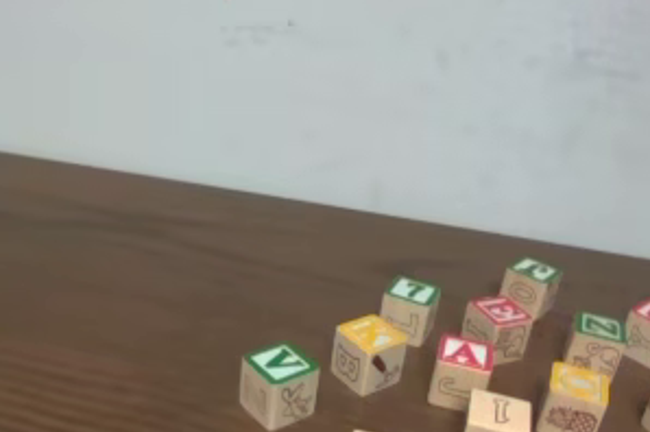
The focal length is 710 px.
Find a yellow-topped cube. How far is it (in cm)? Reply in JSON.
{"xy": [369, 350], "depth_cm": 38.6}
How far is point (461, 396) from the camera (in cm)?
39.2
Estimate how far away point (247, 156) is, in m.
0.625
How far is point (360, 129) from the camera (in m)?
0.593
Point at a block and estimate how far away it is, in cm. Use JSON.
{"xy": [465, 367], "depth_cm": 38.4}
